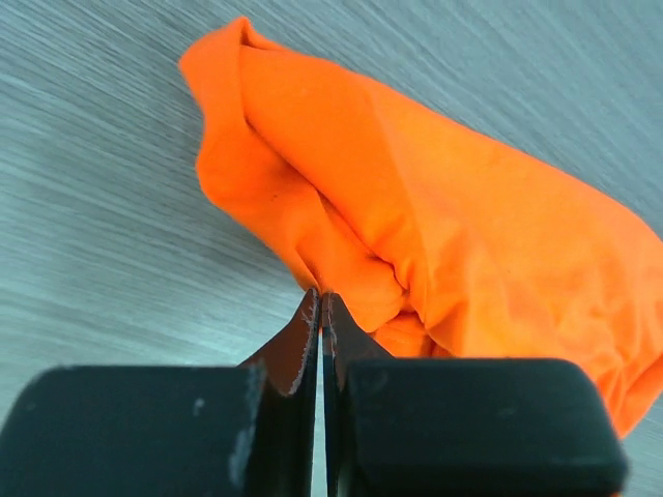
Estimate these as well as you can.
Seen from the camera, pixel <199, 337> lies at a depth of 197 mm.
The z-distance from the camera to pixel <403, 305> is 224 mm.
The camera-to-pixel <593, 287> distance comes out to 284 mm.
